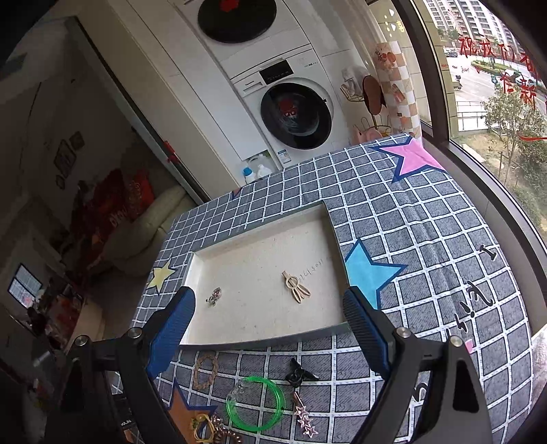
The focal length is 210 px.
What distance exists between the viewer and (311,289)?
0.899ft

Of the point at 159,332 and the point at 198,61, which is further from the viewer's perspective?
the point at 198,61

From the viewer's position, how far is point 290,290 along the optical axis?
29.0 cm

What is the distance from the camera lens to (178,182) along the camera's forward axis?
142.9cm

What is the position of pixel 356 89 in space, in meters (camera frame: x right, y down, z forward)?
(0.533, -0.864, 0.965)

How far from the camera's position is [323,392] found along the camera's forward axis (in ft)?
0.575

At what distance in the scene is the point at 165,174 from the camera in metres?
1.483

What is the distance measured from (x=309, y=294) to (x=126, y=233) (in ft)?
5.145

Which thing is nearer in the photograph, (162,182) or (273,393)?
(273,393)

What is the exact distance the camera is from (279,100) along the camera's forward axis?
1.132 meters

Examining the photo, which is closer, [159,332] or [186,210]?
[159,332]

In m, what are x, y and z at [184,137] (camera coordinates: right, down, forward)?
(-0.511, -0.588, 1.124)

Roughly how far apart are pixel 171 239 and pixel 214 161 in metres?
0.791

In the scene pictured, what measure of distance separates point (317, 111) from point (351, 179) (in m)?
0.922

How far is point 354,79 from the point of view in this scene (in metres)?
0.919

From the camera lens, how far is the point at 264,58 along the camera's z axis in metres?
0.984

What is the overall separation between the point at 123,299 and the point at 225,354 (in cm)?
199.5
